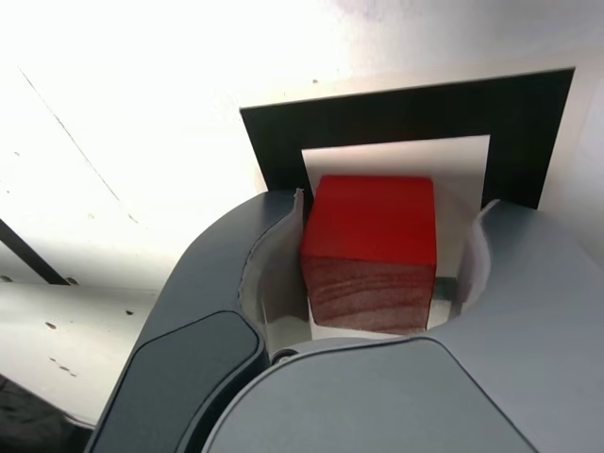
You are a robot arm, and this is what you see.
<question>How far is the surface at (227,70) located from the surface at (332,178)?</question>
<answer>0.051 m.</answer>
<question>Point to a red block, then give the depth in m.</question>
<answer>(371,221), 0.115 m</answer>
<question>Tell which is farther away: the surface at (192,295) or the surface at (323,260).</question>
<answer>The surface at (323,260).</answer>
